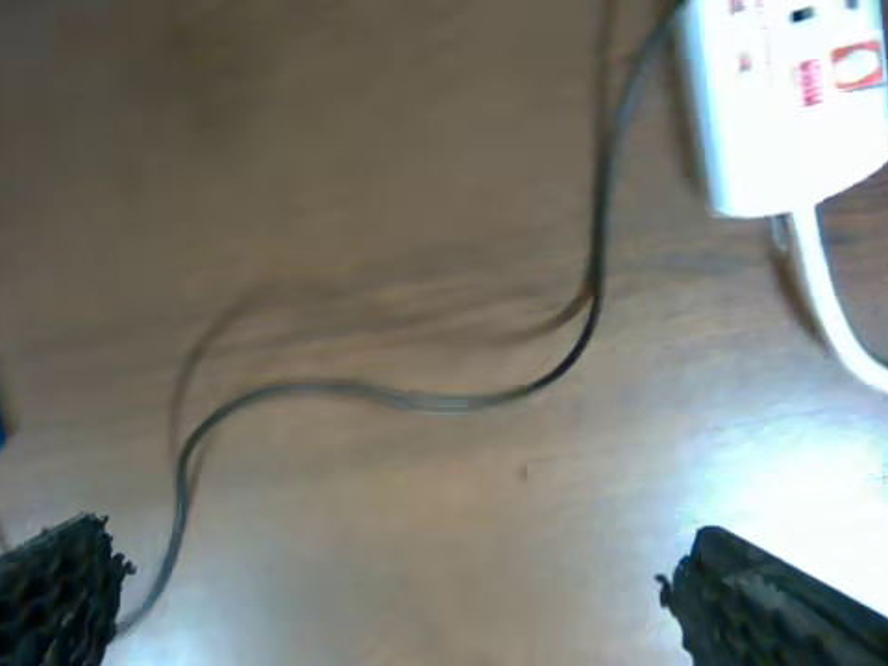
* **the white adapter at pixel [785, 56] in-plane fingertip correction:** right: 5.8 inches, then up: 2.8 inches
* **the white adapter at pixel [785, 56] camera distance:** 9.2 inches
